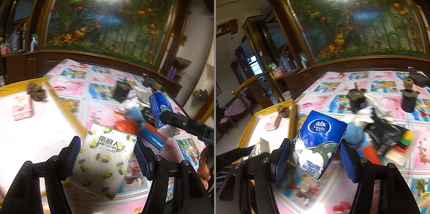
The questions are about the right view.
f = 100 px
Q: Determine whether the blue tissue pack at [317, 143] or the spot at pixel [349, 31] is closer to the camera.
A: the blue tissue pack at [317, 143]
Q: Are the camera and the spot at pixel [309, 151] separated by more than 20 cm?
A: no
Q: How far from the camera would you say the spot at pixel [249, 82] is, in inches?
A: approximately 29.8 in
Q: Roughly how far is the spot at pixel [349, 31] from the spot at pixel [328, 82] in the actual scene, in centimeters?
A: approximately 98.4 cm
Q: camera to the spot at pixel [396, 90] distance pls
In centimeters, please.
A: approximately 33.8 cm
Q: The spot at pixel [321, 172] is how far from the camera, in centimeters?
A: approximately 8.9 cm
